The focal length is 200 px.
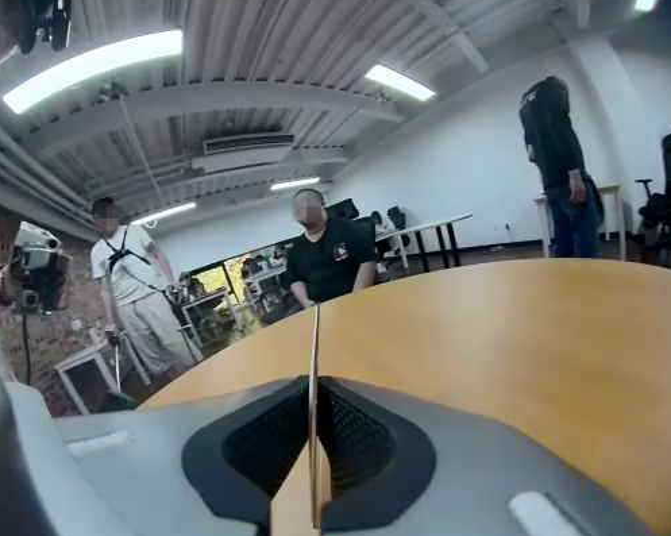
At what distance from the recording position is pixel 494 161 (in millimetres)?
2598

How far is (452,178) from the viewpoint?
3.23 metres

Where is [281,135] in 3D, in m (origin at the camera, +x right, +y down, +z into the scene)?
(-0.873, -2.242, 3.043)

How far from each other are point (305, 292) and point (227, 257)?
4154mm

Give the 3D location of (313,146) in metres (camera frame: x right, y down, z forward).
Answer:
(-0.447, -2.716, 4.180)

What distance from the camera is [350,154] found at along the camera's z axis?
464.5 cm

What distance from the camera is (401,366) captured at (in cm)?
23.9

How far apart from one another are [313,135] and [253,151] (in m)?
1.41

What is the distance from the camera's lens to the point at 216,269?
14.946 feet

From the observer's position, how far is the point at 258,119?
265.6 centimetres

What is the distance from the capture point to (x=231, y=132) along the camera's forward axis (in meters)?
2.68

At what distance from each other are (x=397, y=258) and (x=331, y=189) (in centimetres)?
269.3

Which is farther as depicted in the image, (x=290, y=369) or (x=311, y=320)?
(x=311, y=320)

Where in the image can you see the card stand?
(313,346)

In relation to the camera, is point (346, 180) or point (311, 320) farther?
point (346, 180)

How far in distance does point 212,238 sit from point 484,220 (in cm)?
572.7

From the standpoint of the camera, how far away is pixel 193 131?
2239mm

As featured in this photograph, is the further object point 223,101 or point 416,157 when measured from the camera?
point 416,157
